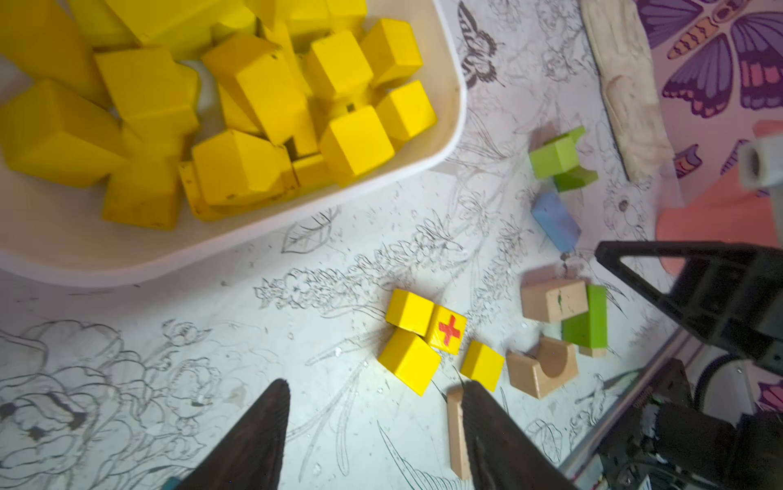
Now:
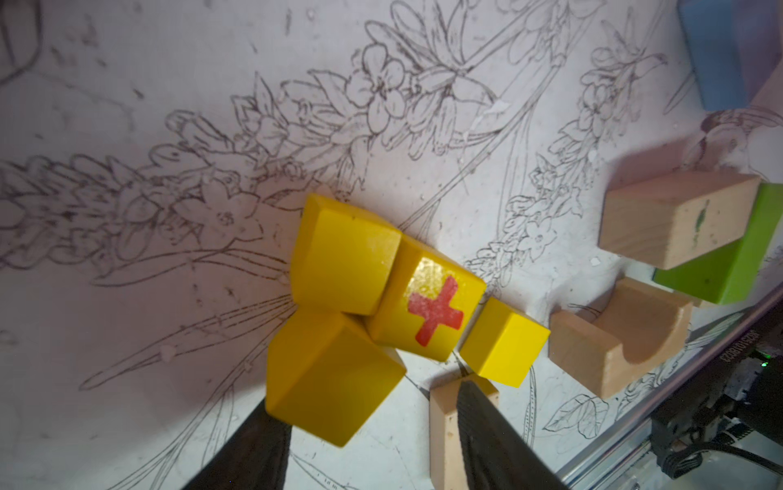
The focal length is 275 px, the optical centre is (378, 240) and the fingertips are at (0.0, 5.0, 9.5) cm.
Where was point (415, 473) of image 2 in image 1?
[441, 461]
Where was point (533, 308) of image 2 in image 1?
[496, 349]
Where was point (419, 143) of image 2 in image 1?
[435, 265]
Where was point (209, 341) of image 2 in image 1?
[353, 347]
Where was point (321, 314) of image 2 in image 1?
[405, 332]
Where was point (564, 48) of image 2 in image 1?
[487, 229]
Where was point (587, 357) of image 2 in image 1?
[525, 374]
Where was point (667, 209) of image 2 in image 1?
[542, 294]
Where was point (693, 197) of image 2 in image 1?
[553, 288]
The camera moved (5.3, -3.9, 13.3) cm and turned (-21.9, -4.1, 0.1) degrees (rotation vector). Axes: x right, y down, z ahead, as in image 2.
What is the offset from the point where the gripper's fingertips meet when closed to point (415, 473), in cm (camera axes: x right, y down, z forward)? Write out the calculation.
Same point in image 1: (441, 461)
Lens distortion: small
Corrected for the turn = (441, 461) rotated by (21.9, 4.1, -0.1) degrees = (449, 325)
Parallax in y = 325 - 473 = -148 px
Pixels from centre = 325 - 240 = 85 px
Depth = (focal length · move down - pixels from centre · move ahead) / parallax = (275 · (-3.9) - 85 · 13.3) / (-148) = (-1072.5 - 1130.5) / (-148) = -2203 / (-148) = 14.9 cm
Right of the camera ≈ 2.1 cm
Down from the camera ≈ 11.8 cm
Offset = (right, down, depth) - fingertips = (2.1, 11.8, 14.9) - (0.0, 5.0, 9.5) = (2.1, 6.8, 5.4) cm
Between the fingers? no
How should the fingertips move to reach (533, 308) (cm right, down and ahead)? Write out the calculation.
Same point in image 1: (496, 349)
Lens distortion: small, but non-square pixels can throw off triangulation
Depth by eye ≈ 14.3 cm
Right of the camera ≈ 8.1 cm
Down from the camera ≈ 3.3 cm
Offset = (right, down, depth) - fingertips = (8.1, 3.3, 14.3) - (0.0, 5.0, 9.5) = (8.1, -1.7, 4.8) cm
Between the fingers? no
